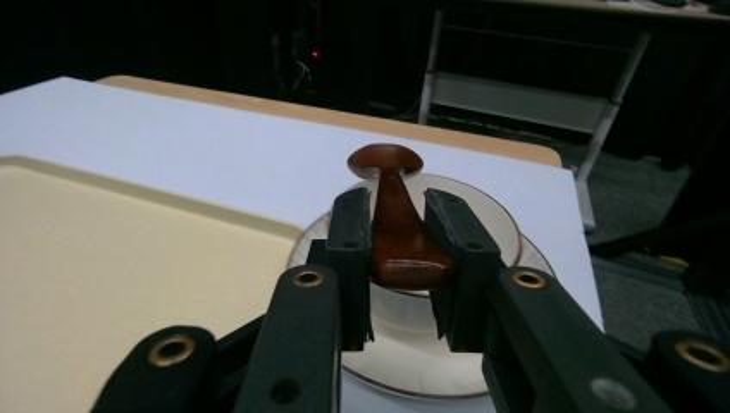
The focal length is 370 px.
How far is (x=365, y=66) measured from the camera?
1794 mm

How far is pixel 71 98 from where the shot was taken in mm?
549

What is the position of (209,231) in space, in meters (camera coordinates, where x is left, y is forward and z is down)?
(0.133, 0.321, 0.021)

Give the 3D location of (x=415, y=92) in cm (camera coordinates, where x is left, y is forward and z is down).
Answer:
(-26.7, 190.2, -58.9)

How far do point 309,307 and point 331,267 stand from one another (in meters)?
0.02

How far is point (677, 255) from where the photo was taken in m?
1.22

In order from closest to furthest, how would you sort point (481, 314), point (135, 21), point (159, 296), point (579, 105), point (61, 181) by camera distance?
point (481, 314)
point (159, 296)
point (61, 181)
point (135, 21)
point (579, 105)

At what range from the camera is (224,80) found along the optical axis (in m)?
1.53

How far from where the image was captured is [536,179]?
1.360 ft

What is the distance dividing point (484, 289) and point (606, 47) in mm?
1667

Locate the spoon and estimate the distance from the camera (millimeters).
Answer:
[395,226], 98 millimeters

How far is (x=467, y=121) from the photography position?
2018 mm

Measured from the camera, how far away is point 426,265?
3.24 inches

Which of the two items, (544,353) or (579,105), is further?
(579,105)

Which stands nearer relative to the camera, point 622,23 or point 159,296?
point 159,296

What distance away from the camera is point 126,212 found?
0.34m

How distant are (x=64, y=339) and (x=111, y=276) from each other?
5.4 centimetres

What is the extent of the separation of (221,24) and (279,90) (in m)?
0.46
